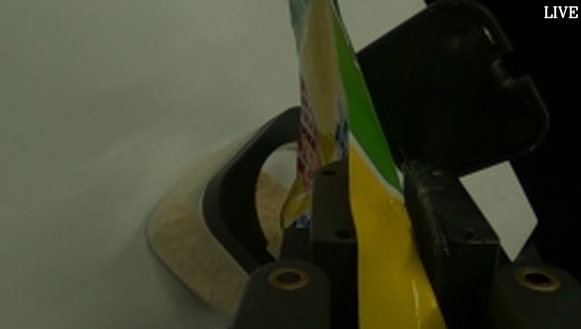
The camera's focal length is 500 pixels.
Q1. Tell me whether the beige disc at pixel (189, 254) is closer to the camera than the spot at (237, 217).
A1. Nope.

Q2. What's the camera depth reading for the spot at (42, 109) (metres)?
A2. About 0.240 metres.

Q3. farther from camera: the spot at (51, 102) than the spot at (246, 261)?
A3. Yep.

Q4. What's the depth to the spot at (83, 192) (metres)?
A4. About 0.241 metres.

